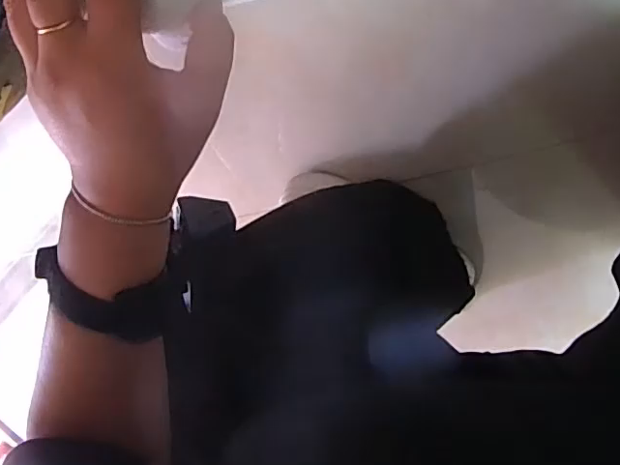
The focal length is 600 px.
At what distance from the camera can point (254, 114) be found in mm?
763

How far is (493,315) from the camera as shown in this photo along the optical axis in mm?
816

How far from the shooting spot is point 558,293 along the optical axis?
0.746 metres

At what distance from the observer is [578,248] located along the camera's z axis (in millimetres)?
683

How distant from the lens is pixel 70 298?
0.293m

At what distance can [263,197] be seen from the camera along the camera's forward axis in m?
0.801

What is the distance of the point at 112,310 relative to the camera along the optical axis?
296 millimetres

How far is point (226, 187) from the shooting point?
0.822 m

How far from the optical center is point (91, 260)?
0.278 metres
